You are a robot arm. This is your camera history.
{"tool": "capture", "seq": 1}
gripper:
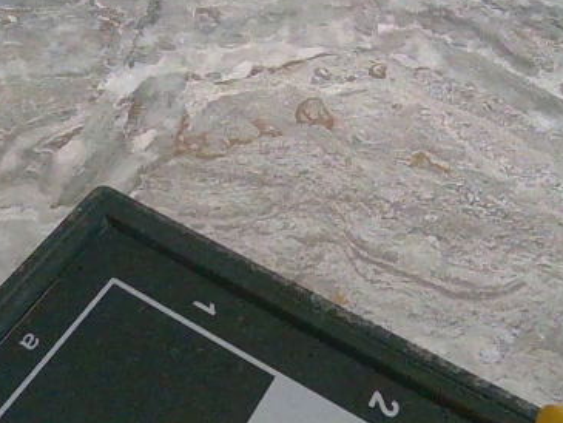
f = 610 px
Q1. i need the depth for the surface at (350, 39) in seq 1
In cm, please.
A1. 24.8 centimetres.

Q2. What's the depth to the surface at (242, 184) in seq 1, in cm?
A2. 20.0 centimetres.

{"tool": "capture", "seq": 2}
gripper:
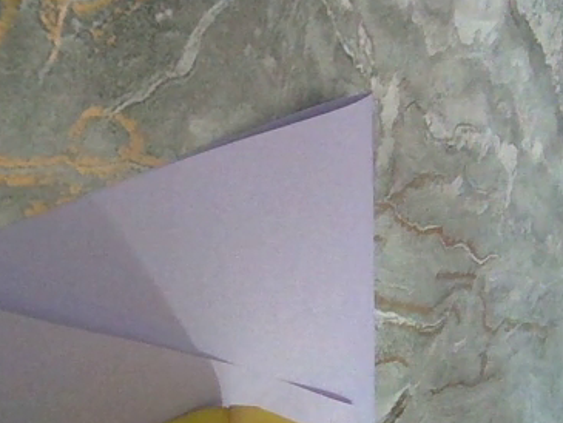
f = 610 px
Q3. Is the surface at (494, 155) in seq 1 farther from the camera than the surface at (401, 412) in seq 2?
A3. Yep.

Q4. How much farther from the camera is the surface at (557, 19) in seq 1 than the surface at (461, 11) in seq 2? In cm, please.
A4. 13.3 centimetres.

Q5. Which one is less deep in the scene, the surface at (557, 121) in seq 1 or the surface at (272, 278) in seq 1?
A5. The surface at (272, 278) in seq 1.

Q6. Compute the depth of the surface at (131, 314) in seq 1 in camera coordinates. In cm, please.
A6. 12.3 centimetres.

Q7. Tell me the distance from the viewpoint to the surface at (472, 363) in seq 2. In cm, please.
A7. 17.0 centimetres.

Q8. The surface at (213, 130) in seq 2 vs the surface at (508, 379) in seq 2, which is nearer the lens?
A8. The surface at (213, 130) in seq 2.

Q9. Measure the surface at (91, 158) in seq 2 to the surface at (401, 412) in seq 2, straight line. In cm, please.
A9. 10.5 centimetres.

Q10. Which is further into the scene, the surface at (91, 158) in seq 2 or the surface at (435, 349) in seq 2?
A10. The surface at (435, 349) in seq 2.

